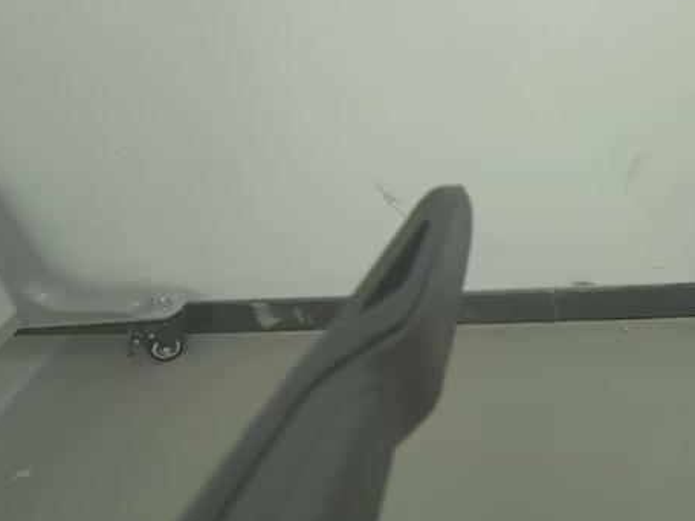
Let me know the depth of the spot at pixel (x=535, y=509). In cm, please. Use a full sentence. Judging by eye, the spot at pixel (x=535, y=509) is 68.2 centimeters from the camera.
Between the spot at pixel (x=478, y=413) and the spot at pixel (x=494, y=518), which is further from where the shot was taken? Use a full sentence. Between the spot at pixel (x=494, y=518) and the spot at pixel (x=478, y=413), the one lying at greater depth is the spot at pixel (x=478, y=413).
Which is farther away in this picture, the spot at pixel (x=122, y=48) or the spot at pixel (x=63, y=298)? Use a full sentence. Of the spot at pixel (x=122, y=48) and the spot at pixel (x=63, y=298), the one with the larger depth is the spot at pixel (x=63, y=298).
Tell me the distance between the spot at pixel (x=535, y=509) and the spot at pixel (x=494, y=518). In cm, please. Use a full sentence. Measured point to point, the spot at pixel (x=535, y=509) and the spot at pixel (x=494, y=518) are 3.8 centimeters apart.
I want to know how far the spot at pixel (x=543, y=520) is from the camera. In cm, please. Use a full sentence. The estimated depth of the spot at pixel (x=543, y=520) from the camera is 66.8 centimeters.
i need the depth for the spot at pixel (x=518, y=23)
In cm, please. Use a full sentence. From the viewpoint of this photo, the spot at pixel (x=518, y=23) is 69.0 centimeters away.
How far does the spot at pixel (x=63, y=298) sit from the spot at pixel (x=543, y=520) in cm? Use a full sentence. The actual distance between the spot at pixel (x=543, y=520) and the spot at pixel (x=63, y=298) is close to 66.7 centimeters.
How far does the spot at pixel (x=518, y=23) sit from the spot at pixel (x=478, y=413) in cm? Use a full sentence. The spot at pixel (x=478, y=413) and the spot at pixel (x=518, y=23) sit about 39.8 centimeters from each other.
